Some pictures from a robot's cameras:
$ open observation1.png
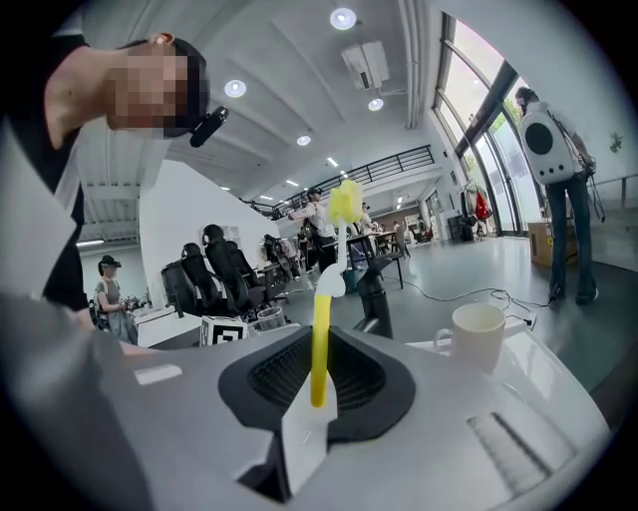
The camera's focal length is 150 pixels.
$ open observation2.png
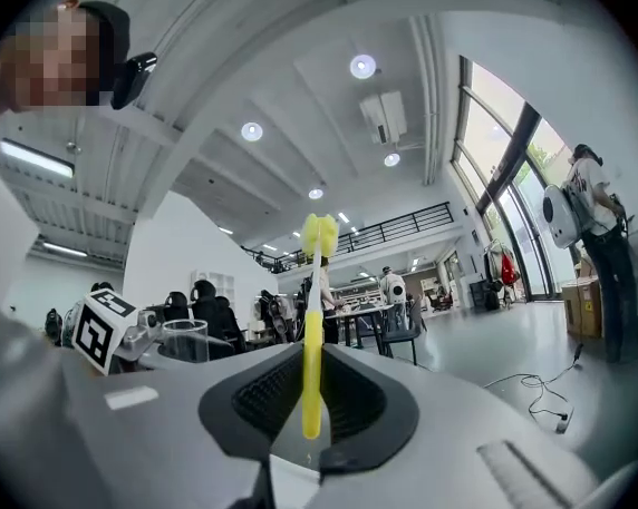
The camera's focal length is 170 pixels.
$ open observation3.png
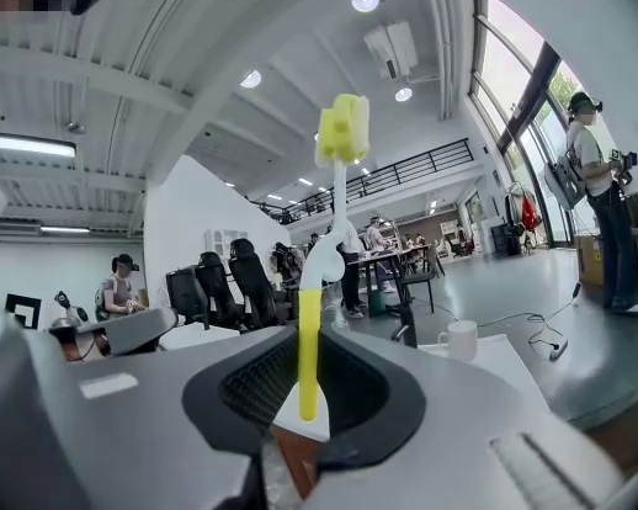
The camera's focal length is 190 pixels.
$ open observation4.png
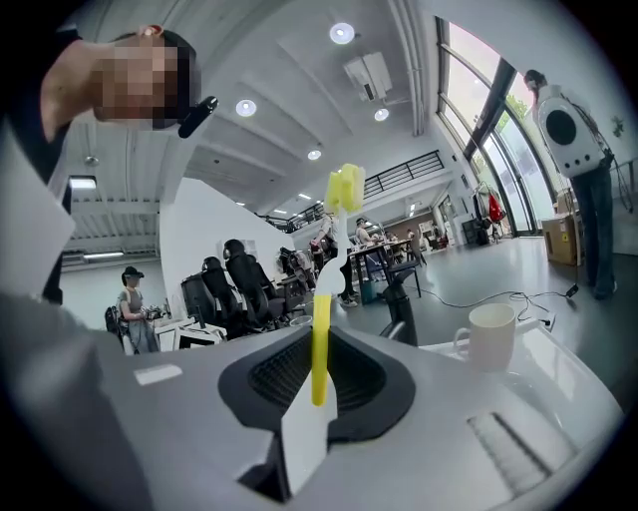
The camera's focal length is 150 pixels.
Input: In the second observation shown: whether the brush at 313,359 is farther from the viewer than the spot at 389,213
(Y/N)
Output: N
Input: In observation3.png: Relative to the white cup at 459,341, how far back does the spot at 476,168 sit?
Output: About 368 centimeters
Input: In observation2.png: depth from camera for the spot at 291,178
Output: About 643 centimeters
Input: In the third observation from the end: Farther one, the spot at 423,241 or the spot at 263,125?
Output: The spot at 423,241
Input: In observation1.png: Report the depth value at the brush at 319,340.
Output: About 10 centimeters
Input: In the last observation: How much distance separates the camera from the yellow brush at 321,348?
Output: About 10 centimeters
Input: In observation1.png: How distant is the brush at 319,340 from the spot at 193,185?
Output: About 432 centimeters
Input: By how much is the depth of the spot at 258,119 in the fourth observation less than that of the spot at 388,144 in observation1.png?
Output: 74 centimeters
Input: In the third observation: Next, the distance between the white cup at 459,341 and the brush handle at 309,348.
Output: About 53 centimeters
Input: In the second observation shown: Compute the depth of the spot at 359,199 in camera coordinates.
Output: About 640 centimeters
